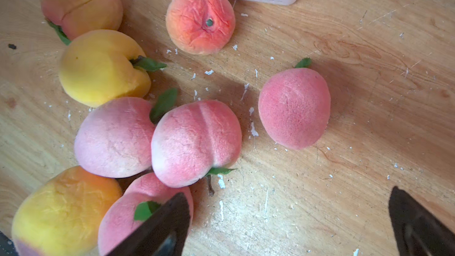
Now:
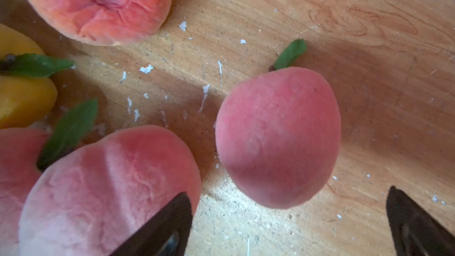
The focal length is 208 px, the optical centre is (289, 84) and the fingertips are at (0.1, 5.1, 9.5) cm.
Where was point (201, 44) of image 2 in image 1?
[246, 58]
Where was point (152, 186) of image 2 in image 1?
[223, 126]
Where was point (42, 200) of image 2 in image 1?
[171, 122]
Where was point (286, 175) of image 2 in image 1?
[299, 117]
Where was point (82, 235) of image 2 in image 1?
[192, 140]
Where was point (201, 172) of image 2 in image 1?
[242, 135]
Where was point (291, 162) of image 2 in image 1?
[302, 110]
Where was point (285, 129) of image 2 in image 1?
[299, 91]
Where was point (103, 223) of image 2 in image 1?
[201, 137]
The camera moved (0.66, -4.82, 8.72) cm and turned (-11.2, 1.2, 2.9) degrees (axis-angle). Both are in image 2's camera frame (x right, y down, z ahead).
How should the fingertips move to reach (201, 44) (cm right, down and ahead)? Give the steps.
Same point in image 1: (246, 58)
Lens distortion: small
With the camera's turn undone = (246, 58) rotated by (11.2, -1.2, -2.9) degrees = (237, 17)
Shift in x = 237 - 201 = 36 px
Pixels from centre = 237 - 289 = -52 px
Depth = (focal length * move right - pixels from centre * move ahead) / shift = (208 * 0.66 - (-52) * 8.72) / 36 = (137.28 - (-453.44)) / 36 = 590.72 / 36 = 16.4 cm
Right of the camera: about -6.9 cm
Down from the camera: about -2.9 cm
Offset = (right, down, depth) - fingertips = (-6.9, -2.9, 16.4) - (0.1, 5.1, 9.5) = (-7.0, -8.0, 6.9) cm
If I closed now, would that point be between the fingertips? no
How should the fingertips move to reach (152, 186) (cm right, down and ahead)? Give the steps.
Same point in image 1: (223, 126)
Lens distortion: small
With the camera's turn undone = (223, 126) rotated by (11.2, -1.2, -2.9) degrees = (221, 88)
Shift in y = 88 - 186 = -98 px
Pixels from centre = 88 - 84 = 4 px
Depth = (focal length * move down - pixels from centre * move ahead) / shift = (208 * (-4.82) - 4 * 8.72) / (-98) = (-1002.56 - 34.88) / (-98) = -1037.44 / (-98) = 10.6 cm
Right of the camera: about -7.0 cm
Down from the camera: about 4.9 cm
Offset = (right, down, depth) - fingertips = (-7.0, 4.9, 10.6) - (0.1, 5.1, 9.5) = (-7.1, -0.2, 1.1) cm
If I closed now, would that point be between the fingertips? no
